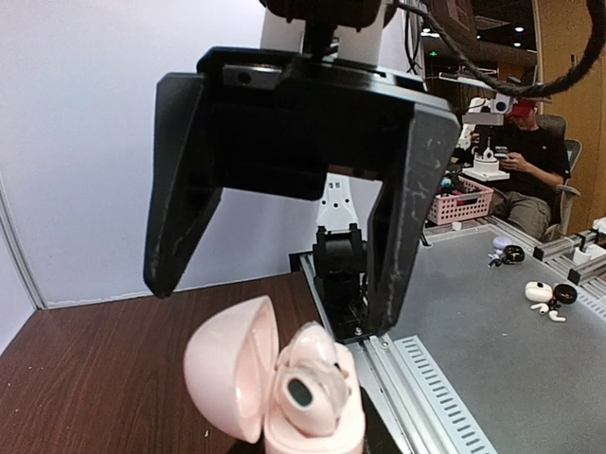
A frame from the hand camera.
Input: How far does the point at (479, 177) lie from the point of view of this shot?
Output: 112.3cm.
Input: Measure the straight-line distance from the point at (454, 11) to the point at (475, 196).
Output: 50.4cm.
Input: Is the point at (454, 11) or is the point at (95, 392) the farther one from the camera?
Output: The point at (454, 11).
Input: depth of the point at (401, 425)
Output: 31.6cm.
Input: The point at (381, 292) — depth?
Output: 9.7cm.
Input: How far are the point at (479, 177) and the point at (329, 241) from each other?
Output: 94.8cm.
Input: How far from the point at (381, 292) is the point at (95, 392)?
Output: 50.5cm.
